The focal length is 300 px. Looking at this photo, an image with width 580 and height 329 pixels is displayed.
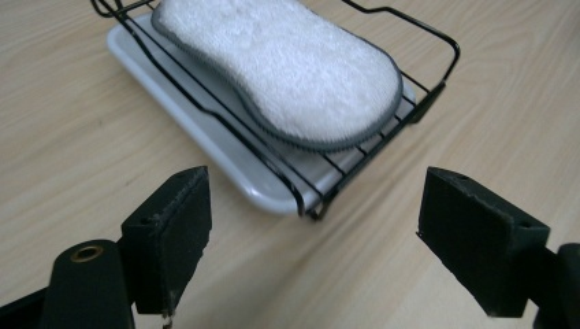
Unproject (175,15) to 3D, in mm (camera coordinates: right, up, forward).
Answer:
(-70, 91, 181)

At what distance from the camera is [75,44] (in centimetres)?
23.3

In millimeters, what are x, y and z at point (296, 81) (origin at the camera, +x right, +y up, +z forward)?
(3, 44, 158)

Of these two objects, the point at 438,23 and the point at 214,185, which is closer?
the point at 214,185

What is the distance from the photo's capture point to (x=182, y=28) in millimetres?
176

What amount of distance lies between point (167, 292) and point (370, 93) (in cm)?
13.4

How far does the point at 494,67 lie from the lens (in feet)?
0.856

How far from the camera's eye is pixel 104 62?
0.226 metres

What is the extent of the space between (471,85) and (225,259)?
0.778ft

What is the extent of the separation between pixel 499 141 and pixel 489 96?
46 millimetres

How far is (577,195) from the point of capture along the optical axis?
7.93 inches

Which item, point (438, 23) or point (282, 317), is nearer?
point (282, 317)

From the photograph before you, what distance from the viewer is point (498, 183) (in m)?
0.201

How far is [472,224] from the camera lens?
0.076 m

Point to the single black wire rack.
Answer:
[423, 108]

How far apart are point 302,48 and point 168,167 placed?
10.9cm

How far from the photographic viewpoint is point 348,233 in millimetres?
174
